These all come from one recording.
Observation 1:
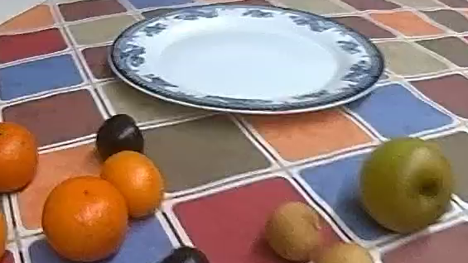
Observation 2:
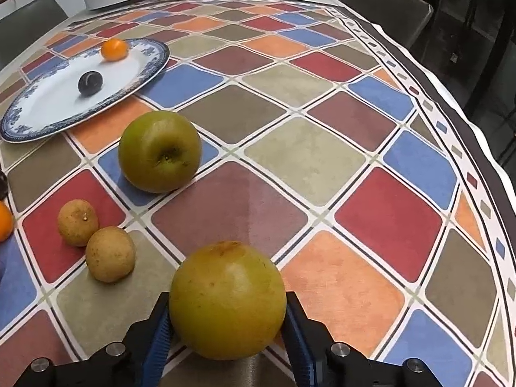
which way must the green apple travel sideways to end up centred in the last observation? right
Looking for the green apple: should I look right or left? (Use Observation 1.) right
